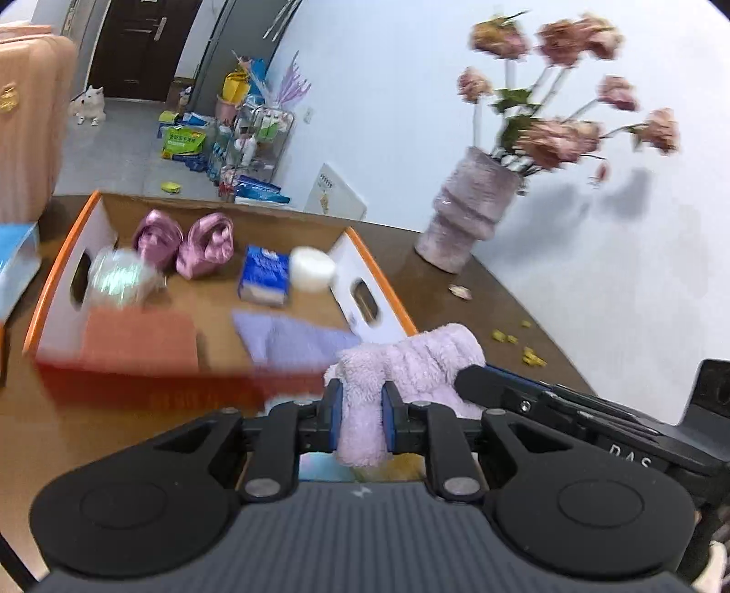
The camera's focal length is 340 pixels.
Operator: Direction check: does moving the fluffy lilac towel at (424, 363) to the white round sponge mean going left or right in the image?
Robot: Left
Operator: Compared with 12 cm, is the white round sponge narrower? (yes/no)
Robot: Yes
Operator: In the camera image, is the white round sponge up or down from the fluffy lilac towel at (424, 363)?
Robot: Up
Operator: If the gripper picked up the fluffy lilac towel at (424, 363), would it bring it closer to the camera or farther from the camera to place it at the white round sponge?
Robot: Farther
